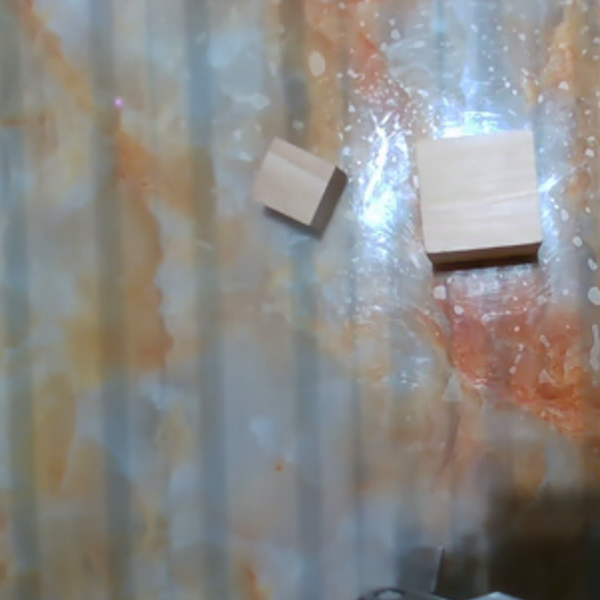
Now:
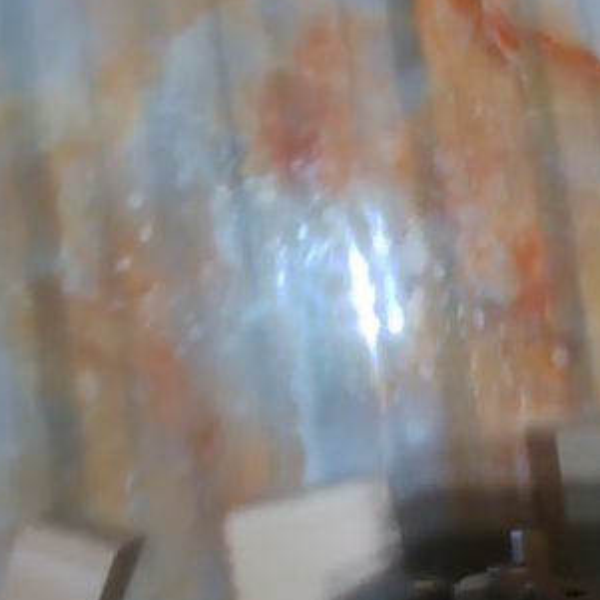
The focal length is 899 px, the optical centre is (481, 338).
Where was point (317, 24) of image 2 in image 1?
out of view
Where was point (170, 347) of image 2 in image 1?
[378, 42]
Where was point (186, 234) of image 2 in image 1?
out of view
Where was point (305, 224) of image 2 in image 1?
out of view
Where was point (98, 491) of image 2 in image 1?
[318, 141]
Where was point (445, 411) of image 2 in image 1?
[576, 116]
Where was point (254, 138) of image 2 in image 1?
out of view
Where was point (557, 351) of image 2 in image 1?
out of view
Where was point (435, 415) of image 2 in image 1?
[568, 118]
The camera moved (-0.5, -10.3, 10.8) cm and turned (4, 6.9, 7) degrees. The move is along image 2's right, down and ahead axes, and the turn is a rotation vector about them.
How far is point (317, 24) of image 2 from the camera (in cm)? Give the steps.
Match in image 1: out of view, so can't triangulate
Estimated depth ≈ 33.3 cm
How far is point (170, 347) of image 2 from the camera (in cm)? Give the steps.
Match in image 1: (378, 42)
Lens distortion: small
Corrected for the turn = (378, 42) rotated by (-4, -6.9, -7) degrees = (238, 125)
Disparity in y = 125 - 347 = -222 px
Pixels from centre = 125 - 338 = -213 px
Depth = (focal length · move down - pixels from centre · move ahead) / disparity = (899 · (-10.3) - (-213) · 10.8) / (-222) = (-9259.7 - (-2300.4)) / (-222) = -6959.3 / (-222) = 31.3 cm
